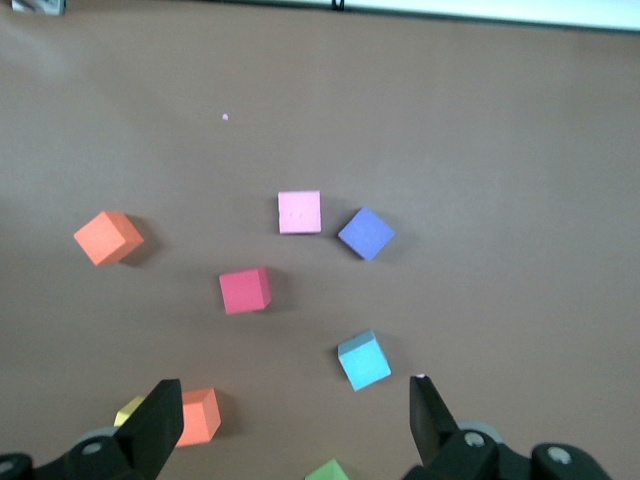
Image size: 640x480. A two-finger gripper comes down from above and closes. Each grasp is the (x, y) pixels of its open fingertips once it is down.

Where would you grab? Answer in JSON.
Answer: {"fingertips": [[246, 262], [248, 314]]}

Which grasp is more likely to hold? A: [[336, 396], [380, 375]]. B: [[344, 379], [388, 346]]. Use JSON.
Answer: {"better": "B", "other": "finger_hits_object"}

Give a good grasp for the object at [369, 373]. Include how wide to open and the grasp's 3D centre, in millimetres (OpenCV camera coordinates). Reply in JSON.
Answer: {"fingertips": [[340, 369], [387, 346]], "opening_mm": 82, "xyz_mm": [65, 181, 602]}

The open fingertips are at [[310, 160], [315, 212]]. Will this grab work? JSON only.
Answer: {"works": false, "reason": "finger_hits_object"}

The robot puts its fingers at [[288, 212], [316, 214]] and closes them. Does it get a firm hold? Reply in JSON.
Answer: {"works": false, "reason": "too_narrow"}

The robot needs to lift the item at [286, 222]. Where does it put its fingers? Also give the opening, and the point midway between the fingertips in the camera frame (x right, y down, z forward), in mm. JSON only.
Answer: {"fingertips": [[276, 214], [328, 212]], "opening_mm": 81, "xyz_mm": [-31, -44, 602]}

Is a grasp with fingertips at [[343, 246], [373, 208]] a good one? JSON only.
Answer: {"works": true}

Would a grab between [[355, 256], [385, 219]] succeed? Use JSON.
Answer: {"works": true}

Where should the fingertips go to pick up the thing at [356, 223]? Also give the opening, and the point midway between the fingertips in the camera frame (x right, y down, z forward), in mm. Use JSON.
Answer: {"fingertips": [[345, 215], [385, 251]], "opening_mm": 83, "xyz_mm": [66, -12, 597]}

